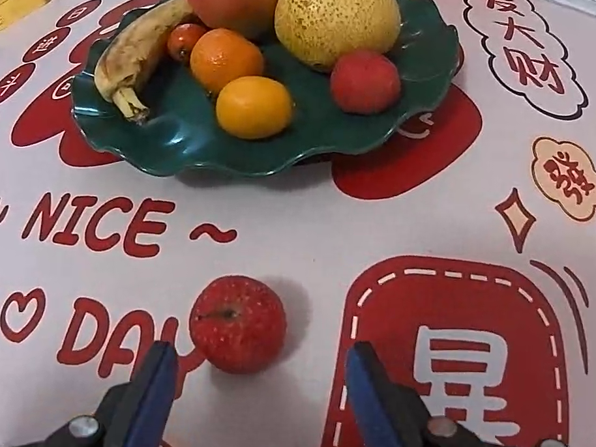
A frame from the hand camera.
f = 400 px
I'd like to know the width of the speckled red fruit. 3.1 centimeters
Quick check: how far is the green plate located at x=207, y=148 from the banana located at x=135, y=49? 9.0 centimeters
